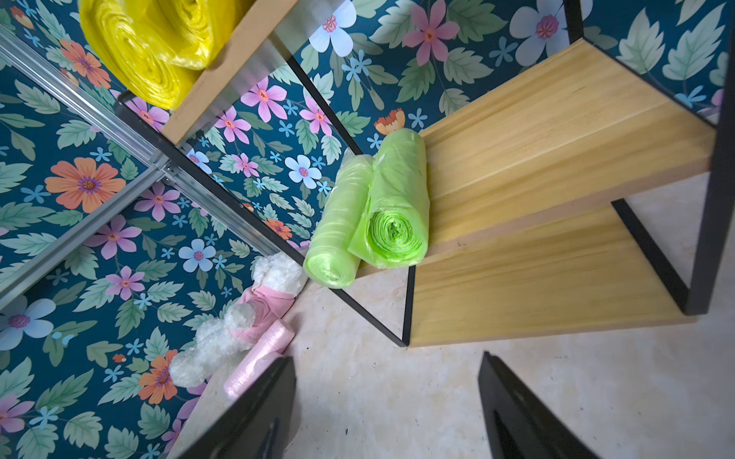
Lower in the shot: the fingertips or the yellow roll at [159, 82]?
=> The fingertips.
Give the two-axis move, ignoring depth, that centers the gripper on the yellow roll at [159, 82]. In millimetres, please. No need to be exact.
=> 132 mm to the left, 90 mm up.
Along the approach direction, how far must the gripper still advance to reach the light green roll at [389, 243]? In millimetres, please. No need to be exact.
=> 116 mm.
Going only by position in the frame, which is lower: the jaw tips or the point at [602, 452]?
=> The point at [602, 452].
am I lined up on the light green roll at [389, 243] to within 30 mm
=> Yep.
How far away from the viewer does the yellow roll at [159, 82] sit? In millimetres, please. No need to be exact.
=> 152 mm.
